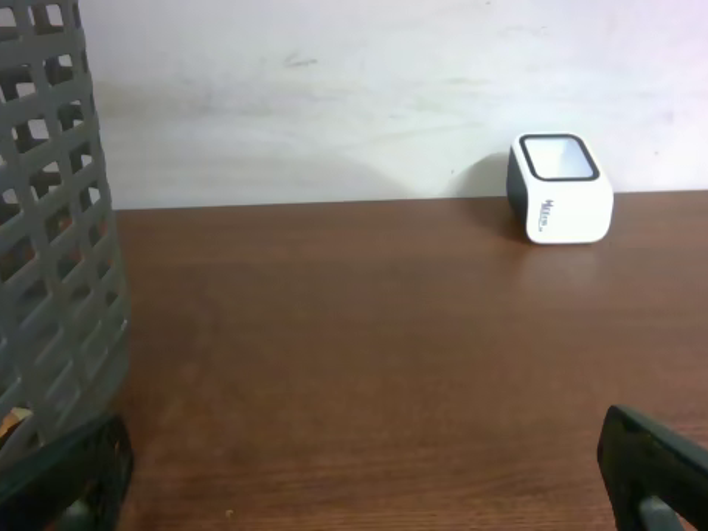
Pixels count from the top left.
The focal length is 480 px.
(1) Need the farther of the spot at (707, 185) and the spot at (73, 272) from the camera.
Solution: spot at (707, 185)
(2) What's the distance between the spot at (581, 40) and the spot at (301, 307)? [centimetres] Number only.
Solution: 44.0
(3) Let me know whether the spot at (682, 219) is farther from the camera than 30 cm.
Solution: yes
(4) what is distance of the spot at (301, 307) to the camera
[centimetres] Number only.
Solution: 42.8
(5) How far is the spot at (279, 316) from where the picture was taken? [centimetres] Number only.
Solution: 41.8
(6) More than 20 cm between the camera and the spot at (581, 40)?
Solution: yes
